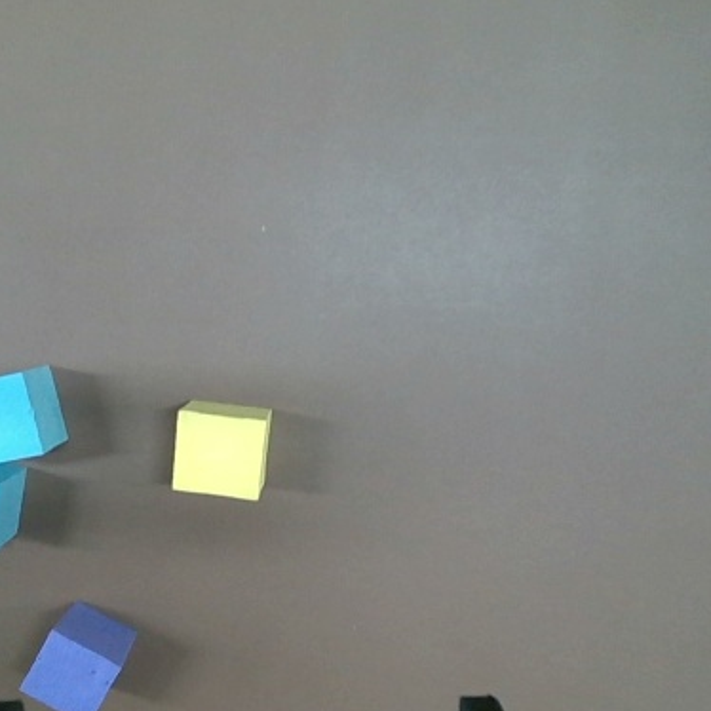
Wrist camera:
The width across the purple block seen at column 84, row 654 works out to 5.8cm.
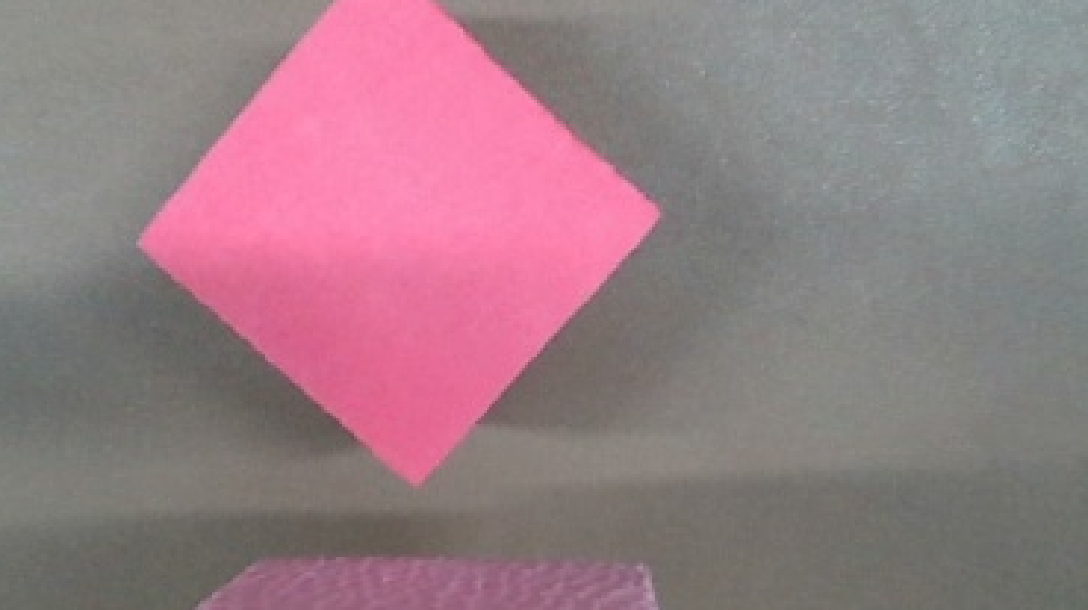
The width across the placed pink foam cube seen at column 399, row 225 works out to 5.8cm.
